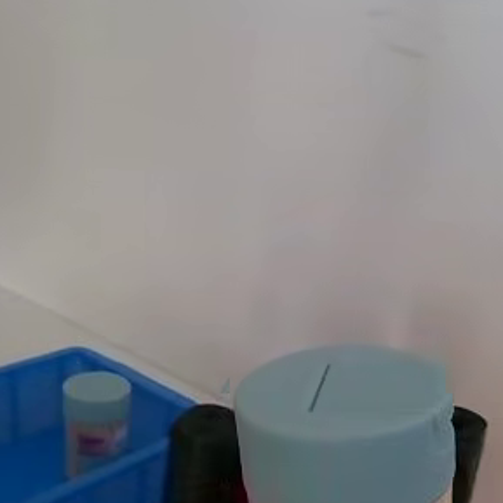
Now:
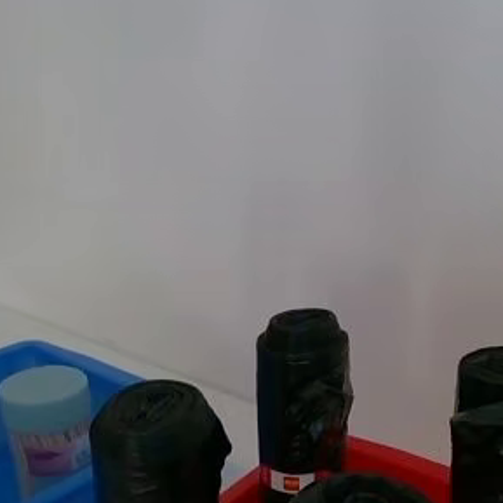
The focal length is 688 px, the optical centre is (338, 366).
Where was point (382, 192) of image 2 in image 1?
[369, 266]
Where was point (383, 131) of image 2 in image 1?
[375, 222]
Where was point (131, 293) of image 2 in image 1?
[155, 311]
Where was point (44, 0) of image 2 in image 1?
[115, 71]
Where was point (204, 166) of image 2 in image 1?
[231, 222]
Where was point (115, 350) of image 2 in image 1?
[134, 355]
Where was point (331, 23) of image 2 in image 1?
[345, 137]
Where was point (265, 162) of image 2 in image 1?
[281, 228]
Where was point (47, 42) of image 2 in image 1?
[113, 103]
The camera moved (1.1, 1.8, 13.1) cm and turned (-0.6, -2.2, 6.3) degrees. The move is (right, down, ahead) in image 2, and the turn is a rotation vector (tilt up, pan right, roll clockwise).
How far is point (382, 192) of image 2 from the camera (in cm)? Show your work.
Same point in image 1: (369, 266)
Lens distortion: small
With the camera's turn undone = (369, 266) rotated by (0.6, 2.2, -6.3) degrees = (384, 254)
Shift in y = 254 - 192 = 62 px
Pixels from centre = 254 - 366 = -112 px
Depth = (focal length * move down - pixels from centre * move ahead) / shift = (688 * 1.8 - (-112) * 13.1) / 62 = (1238.4 - (-1467.2)) / 62 = 2705.6 / 62 = 43.6 cm
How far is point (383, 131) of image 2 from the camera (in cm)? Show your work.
Same point in image 1: (375, 222)
Lens distortion: small
With the camera's turn undone = (375, 222) rotated by (0.6, 2.2, -6.3) degrees = (385, 209)
Shift in y = 209 - 131 = 78 px
Pixels from centre = 209 - 366 = -157 px
Depth = (focal length * move down - pixels from centre * move ahead) / shift = (688 * 1.8 - (-157) * 13.1) / 78 = (1238.4 - (-2056.7)) / 78 = 3295.1 / 78 = 42.2 cm
